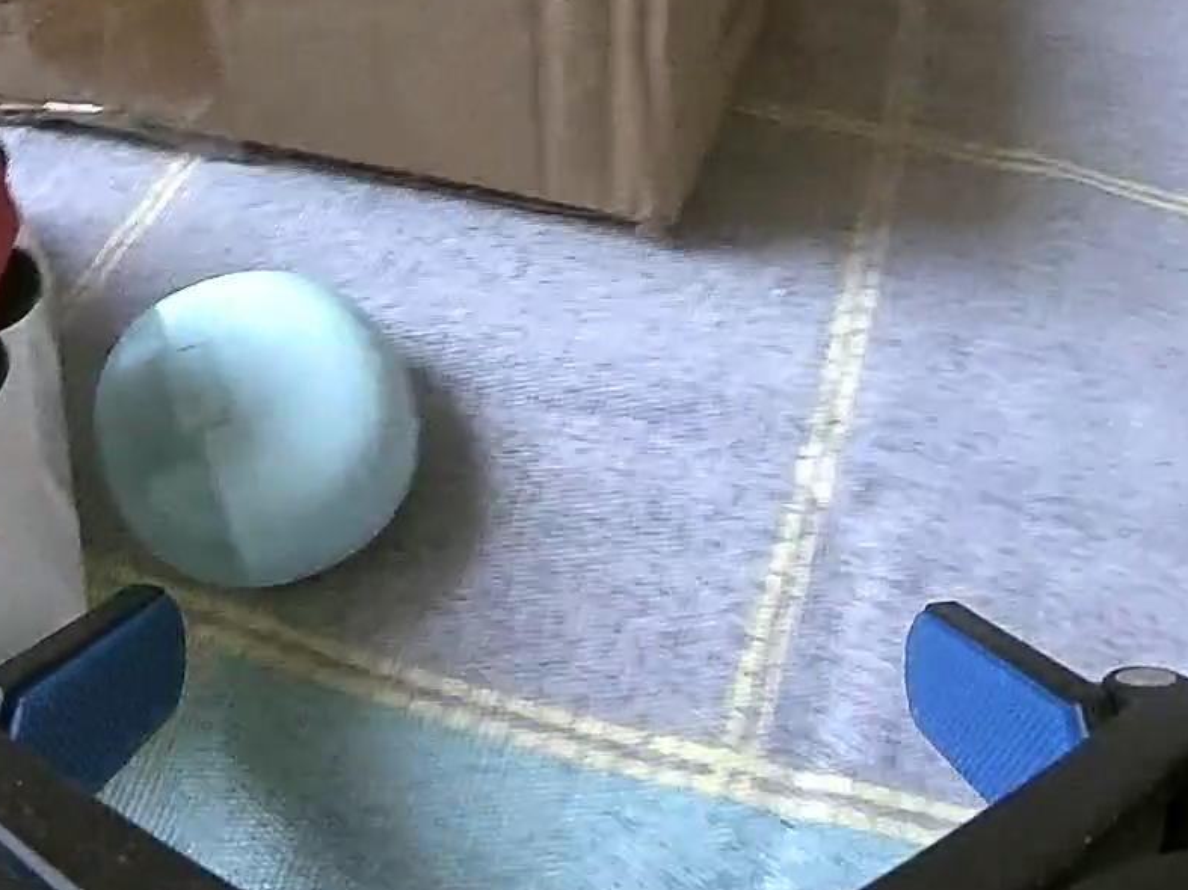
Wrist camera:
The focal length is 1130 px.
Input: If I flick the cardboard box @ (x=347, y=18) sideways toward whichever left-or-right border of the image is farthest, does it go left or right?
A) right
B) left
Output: A)
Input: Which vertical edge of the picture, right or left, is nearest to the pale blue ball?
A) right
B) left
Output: B)
